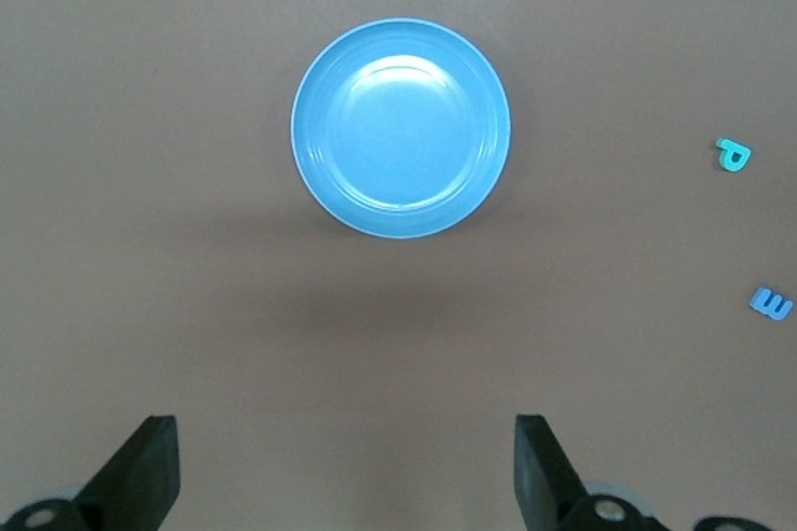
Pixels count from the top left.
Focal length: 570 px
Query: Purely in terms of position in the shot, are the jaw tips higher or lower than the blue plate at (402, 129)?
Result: lower
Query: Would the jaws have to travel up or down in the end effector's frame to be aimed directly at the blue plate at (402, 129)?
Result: up
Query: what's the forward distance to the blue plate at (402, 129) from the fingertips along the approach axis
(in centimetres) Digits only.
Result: 37.8
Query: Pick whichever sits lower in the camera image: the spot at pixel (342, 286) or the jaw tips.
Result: the jaw tips
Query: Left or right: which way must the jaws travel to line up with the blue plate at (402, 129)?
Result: right
